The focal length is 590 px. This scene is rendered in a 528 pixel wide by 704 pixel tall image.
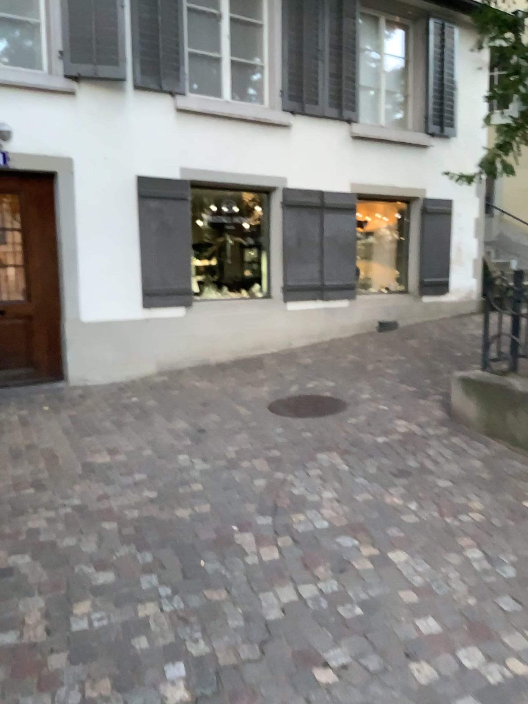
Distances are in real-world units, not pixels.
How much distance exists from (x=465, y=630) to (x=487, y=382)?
7.94ft

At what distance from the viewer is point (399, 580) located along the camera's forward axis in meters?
2.72

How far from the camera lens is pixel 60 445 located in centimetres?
456

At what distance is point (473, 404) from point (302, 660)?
2.90 m

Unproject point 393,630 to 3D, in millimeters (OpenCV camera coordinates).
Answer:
(521, 1141, 2369)

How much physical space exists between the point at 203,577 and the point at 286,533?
581 millimetres

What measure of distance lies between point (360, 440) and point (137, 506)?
1854mm

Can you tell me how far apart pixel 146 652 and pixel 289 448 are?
232cm

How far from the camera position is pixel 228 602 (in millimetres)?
2541

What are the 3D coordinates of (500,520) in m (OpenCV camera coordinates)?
(1.33, 0.98, 3.31)

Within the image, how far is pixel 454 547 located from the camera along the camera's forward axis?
3.02 m

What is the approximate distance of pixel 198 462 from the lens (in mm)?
4145

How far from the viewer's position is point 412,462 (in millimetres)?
4109

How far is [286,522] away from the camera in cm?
327

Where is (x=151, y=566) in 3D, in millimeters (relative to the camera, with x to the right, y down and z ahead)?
(-528, 1052, 2805)

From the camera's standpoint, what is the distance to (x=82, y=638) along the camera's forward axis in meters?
2.28

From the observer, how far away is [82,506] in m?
3.47
